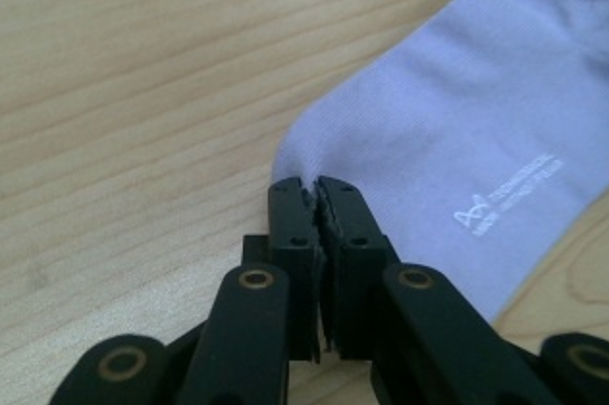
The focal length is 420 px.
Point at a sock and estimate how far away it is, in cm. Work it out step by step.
Location: (473, 132)
Opposite edges: (419, 29), (595, 197)
Size in pixels = sqrt((595 - 419)^2 + (197 - 29)^2) = 243 px
Physical size: about 8.3 cm
Depth = focal length * physical size / size in pixels = 420 * 8.3 / 243 = 14.3 cm
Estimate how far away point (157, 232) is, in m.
0.128
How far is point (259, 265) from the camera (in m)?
0.075
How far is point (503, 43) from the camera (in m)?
0.152
